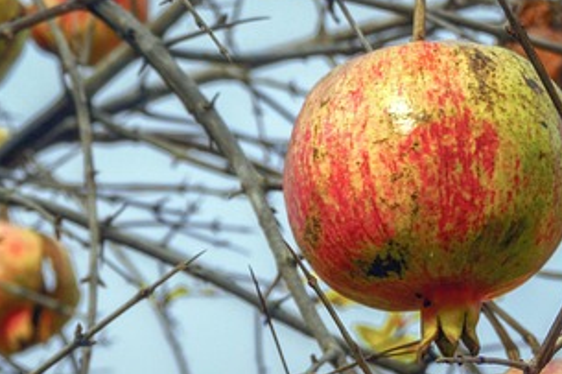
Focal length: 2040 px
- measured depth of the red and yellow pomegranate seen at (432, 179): 62cm
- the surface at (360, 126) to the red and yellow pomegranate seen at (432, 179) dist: 3cm
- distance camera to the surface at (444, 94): 63cm
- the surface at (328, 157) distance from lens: 63cm
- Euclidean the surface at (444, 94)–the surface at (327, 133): 4cm
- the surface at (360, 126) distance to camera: 63cm
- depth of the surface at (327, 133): 64cm
